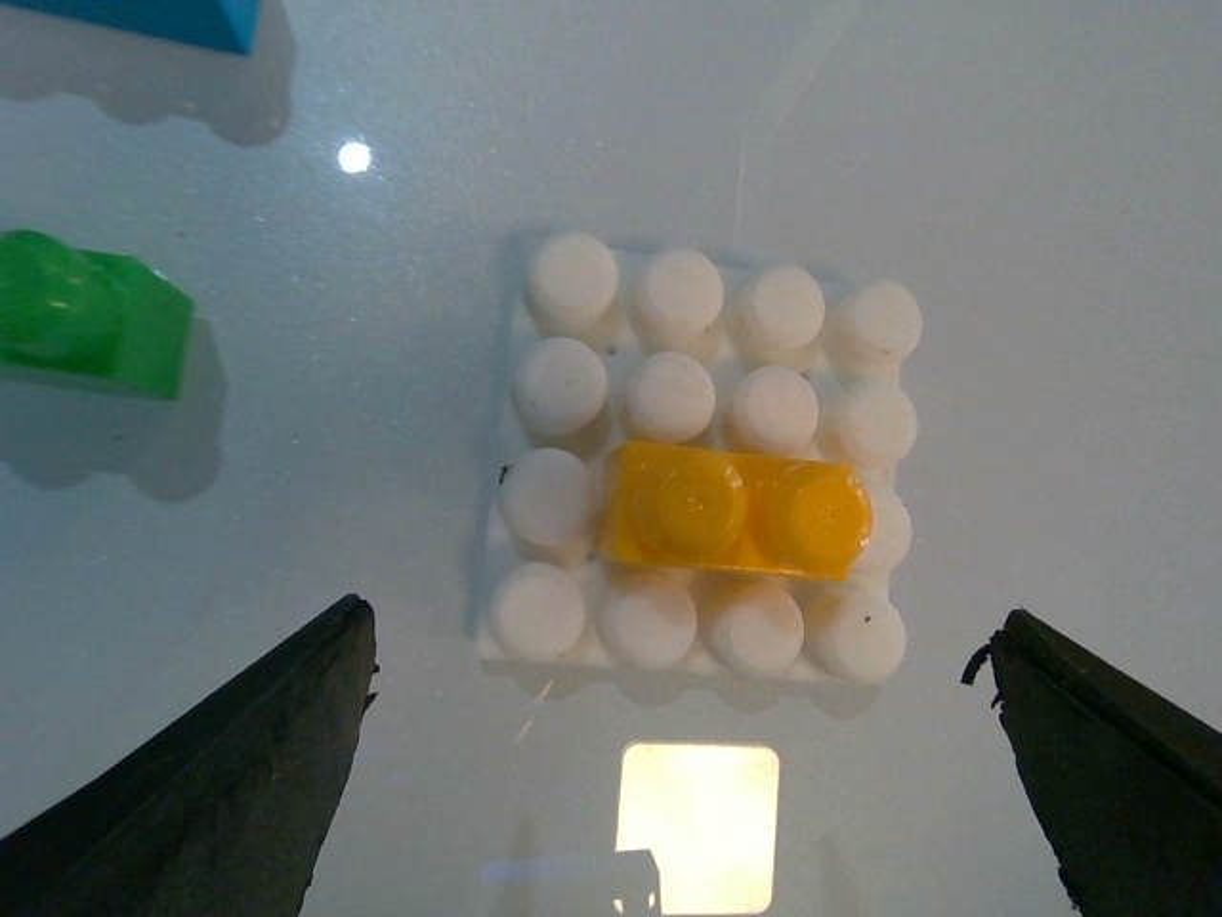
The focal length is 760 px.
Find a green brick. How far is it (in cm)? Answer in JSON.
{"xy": [90, 316], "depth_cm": 17.5}
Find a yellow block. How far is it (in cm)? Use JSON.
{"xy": [739, 511], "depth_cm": 18.5}
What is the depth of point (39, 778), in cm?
21.0
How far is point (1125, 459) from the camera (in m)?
0.272
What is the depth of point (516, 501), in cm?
21.2
